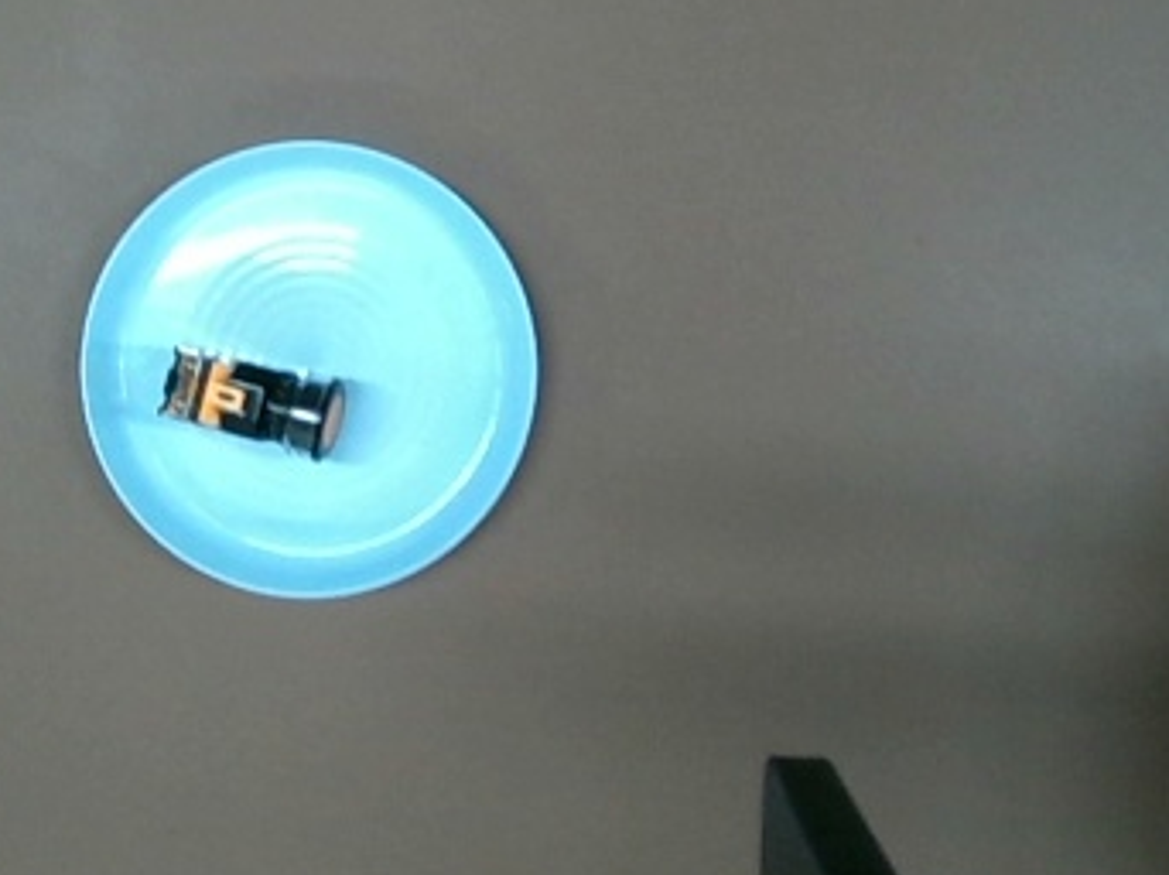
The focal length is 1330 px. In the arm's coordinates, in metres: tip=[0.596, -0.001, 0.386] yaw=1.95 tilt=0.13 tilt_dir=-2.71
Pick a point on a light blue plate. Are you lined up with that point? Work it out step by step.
Light blue plate: pixel (326, 261)
Going straight down, the gripper lands at: (439, 518)
Offset right in the picture ≈ -0.045 m
Offset up in the picture ≈ 0.106 m
Picture right, in the arm's axes = (cos(yaw), sin(yaw)) = (cos(1.95), sin(1.95)) = (-0.370, 0.929)
Picture up, in the arm's axes = (-sin(yaw), cos(yaw)) = (-0.929, -0.370)
Move = offset right × picture right + offset up × picture up = -0.045 × (-0.370, 0.929) + 0.106 × (-0.929, -0.370) = (-0.082, -0.081) m
Goal = tip + move = (0.596, -0.001) + (-0.082, -0.081) = (0.514, -0.082) m
Distance to move = √((-0.082)² + (-0.081)²) = 0.115 m
Lined up (within 0.02 m)? 0.115 ≥ 0.02, so no
